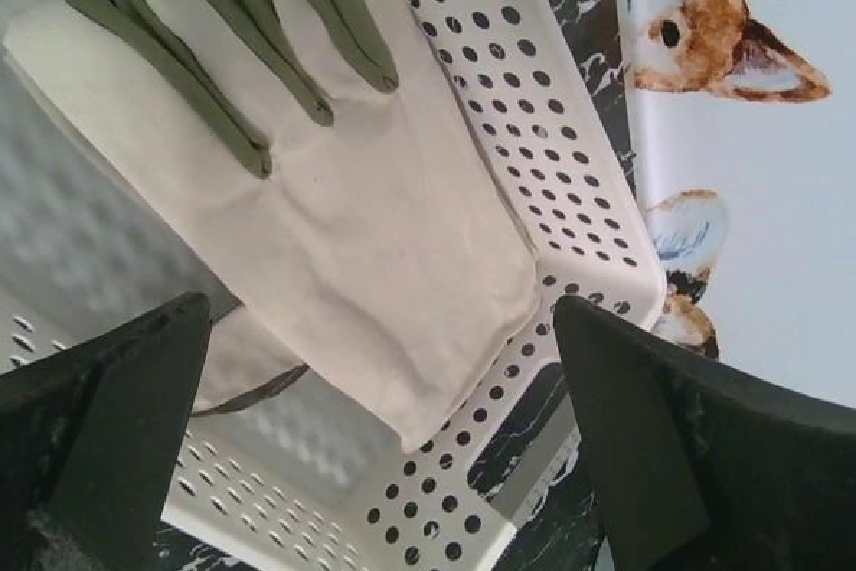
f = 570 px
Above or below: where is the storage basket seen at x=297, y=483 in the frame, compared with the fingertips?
Below.

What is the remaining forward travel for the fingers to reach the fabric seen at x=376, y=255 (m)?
Around 0.07 m.

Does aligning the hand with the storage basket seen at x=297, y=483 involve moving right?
No.

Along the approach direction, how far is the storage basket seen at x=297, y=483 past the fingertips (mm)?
Around 5 mm.

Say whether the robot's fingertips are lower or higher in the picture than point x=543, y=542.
Higher.

